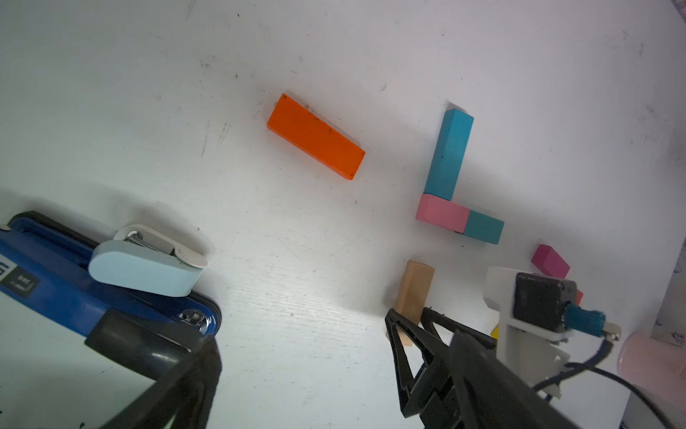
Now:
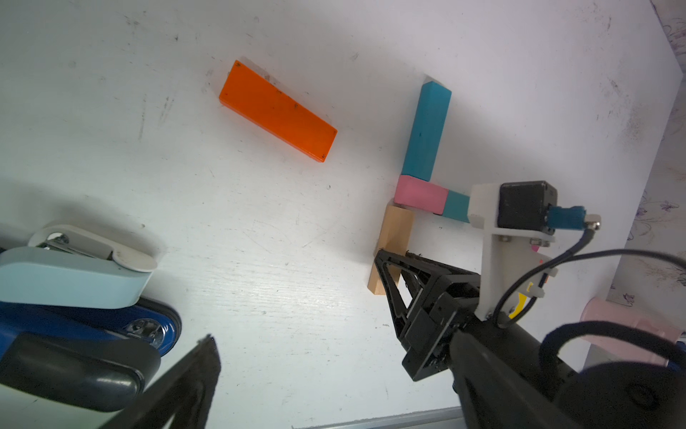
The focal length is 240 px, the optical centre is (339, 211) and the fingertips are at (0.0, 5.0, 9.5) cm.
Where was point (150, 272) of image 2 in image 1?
[202, 268]
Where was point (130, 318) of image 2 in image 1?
[182, 308]
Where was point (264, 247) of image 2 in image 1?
[295, 254]
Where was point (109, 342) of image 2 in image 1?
[169, 324]
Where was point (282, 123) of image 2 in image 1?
[317, 145]
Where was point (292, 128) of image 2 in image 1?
[326, 149]
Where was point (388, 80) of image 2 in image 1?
[413, 107]
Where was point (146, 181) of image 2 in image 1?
[203, 191]
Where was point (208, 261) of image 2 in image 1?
[247, 263]
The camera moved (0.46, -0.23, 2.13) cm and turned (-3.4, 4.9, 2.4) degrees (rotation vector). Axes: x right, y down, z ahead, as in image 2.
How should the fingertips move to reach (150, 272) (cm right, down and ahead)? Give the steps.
Match in image 1: (202, 268)
Lens distortion: small
Without the rotation = (202, 268) rotated by (3.4, -4.9, -2.4) degrees = (178, 262)
Disparity in x = 178 - 150 = 28 px
Pixels from centre = 178 - 339 = -161 px
Depth = (focal length × move right - pixels from centre × move ahead) / disparity = (240 × 0.46 - (-161) × 2.13) / 28 = (110.4 - (-342.93)) / 28 = 453.33 / 28 = 16.2 cm
Right of the camera ≈ -12.8 cm
Down from the camera ≈ 3.8 cm
Offset = (right, down, depth) - fingertips = (-12.8, 3.8, 16.2) - (0.0, 5.0, 9.5) = (-12.8, -1.2, 6.7) cm
Between the fingers? no
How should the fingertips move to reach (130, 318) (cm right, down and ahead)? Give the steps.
Match in image 1: (182, 308)
Lens distortion: small
Without the rotation = (182, 308) rotated by (3.4, -4.9, -2.4) degrees = (159, 304)
Disparity in x = 159 - 130 = 29 px
Pixels from centre = 159 - 339 = -180 px
Depth = (focal length × move right - pixels from centre × move ahead) / disparity = (240 × 0.46 - (-180) × 2.13) / 29 = (110.4 - (-383.4)) / 29 = 493.8 / 29 = 17.0 cm
Right of the camera ≈ -14.8 cm
Down from the camera ≈ 7.1 cm
Offset = (right, down, depth) - fingertips = (-14.8, 7.1, 17.0) - (0.0, 5.0, 9.5) = (-14.8, 2.1, 7.5) cm
Between the fingers? no
